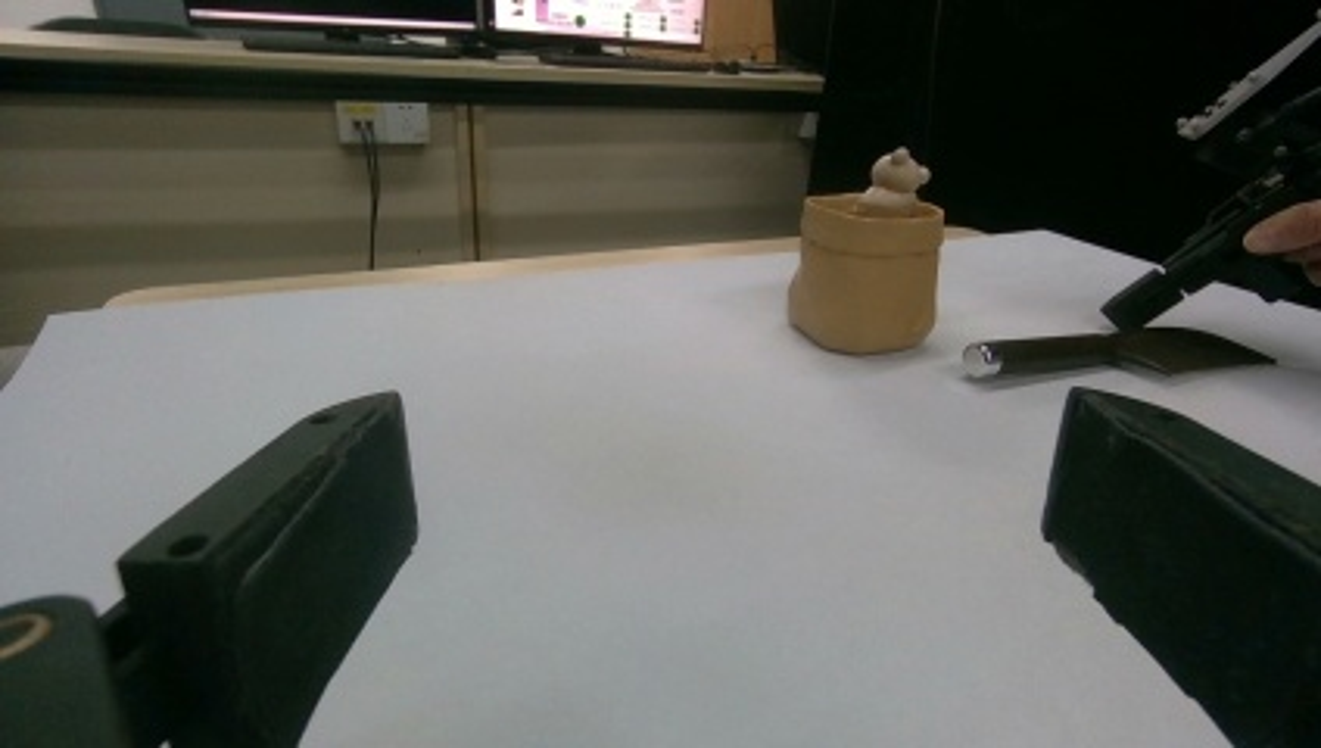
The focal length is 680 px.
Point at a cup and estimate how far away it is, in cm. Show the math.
Pixel: (864, 272)
Endpoints: (797, 269), (937, 281)
Apparent span = √((937 - 797)² + (281 - 269)²) = 141 px
True span ≈ 7.7 cm
Depth = focal length · true span / apparent span = 680 · 7.7 / 141 = 37.1 cm
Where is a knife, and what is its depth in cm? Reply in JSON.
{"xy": [1123, 353], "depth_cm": 38.7}
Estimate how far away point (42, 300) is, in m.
1.215
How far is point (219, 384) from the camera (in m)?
0.306
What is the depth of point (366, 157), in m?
1.343
